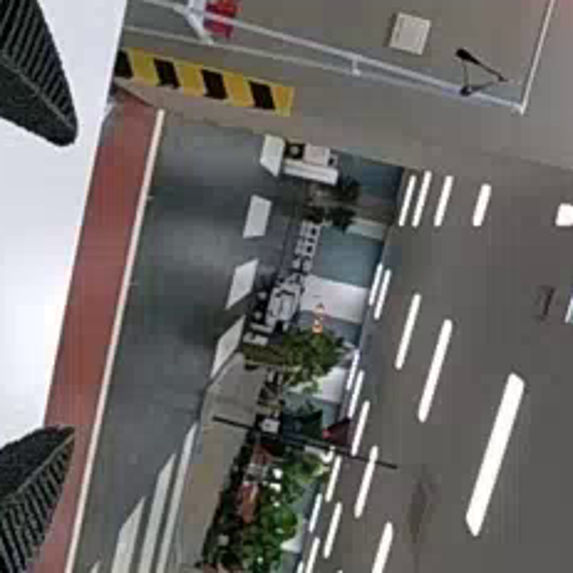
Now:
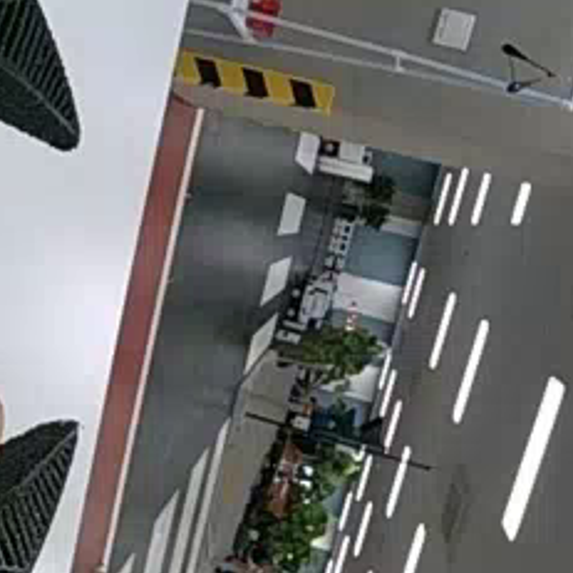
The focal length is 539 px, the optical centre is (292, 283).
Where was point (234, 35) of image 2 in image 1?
[192, 37]
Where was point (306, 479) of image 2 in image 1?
[275, 482]
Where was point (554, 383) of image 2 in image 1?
[514, 380]
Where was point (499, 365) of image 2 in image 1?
[462, 364]
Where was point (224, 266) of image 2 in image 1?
[188, 269]
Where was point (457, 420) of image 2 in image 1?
[423, 419]
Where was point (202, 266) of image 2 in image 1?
[166, 268]
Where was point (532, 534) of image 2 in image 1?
[494, 531]
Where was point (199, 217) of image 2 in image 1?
[161, 219]
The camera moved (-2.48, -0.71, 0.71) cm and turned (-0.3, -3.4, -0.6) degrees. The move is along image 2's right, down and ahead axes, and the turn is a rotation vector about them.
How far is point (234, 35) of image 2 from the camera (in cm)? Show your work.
Match in image 1: (192, 37)
Lens distortion: small
Corrected for the turn = (192, 37) rotated by (0.3, 3.4, 0.6) degrees = (227, 35)
Parallax in x = 227 - 234 = -7 px, too small to triangulate
Estimated depth ≈ 196.7 cm
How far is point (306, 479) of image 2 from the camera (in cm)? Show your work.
Match in image 1: (275, 482)
Lens distortion: small
Corrected for the turn = (275, 482) rotated by (0.3, 3.4, 0.6) degrees = (305, 479)
Parallax in x = 305 - 306 = -1 px, too small to triangulate
Estimated depth ≈ 1005.8 cm
